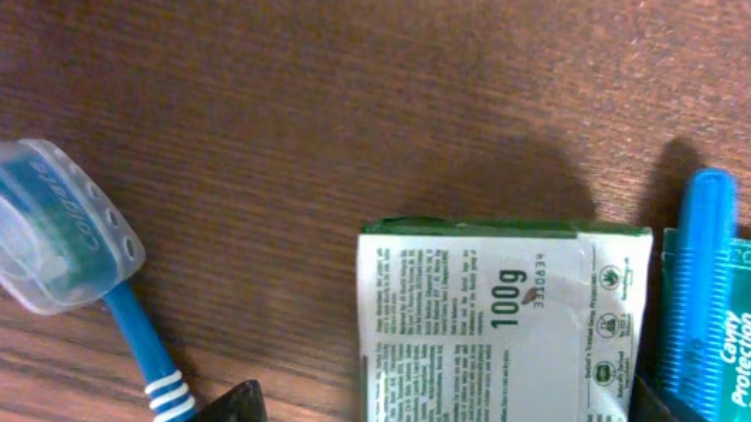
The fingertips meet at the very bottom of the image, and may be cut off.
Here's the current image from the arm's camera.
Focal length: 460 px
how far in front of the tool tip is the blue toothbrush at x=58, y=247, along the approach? 8 mm
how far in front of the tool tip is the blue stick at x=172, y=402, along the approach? 7 mm
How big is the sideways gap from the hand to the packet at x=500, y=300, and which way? right by 14 mm
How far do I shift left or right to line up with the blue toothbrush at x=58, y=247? left by 72 mm
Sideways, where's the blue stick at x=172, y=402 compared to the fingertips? left by 58 mm
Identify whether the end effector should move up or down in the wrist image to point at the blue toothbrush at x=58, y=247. up
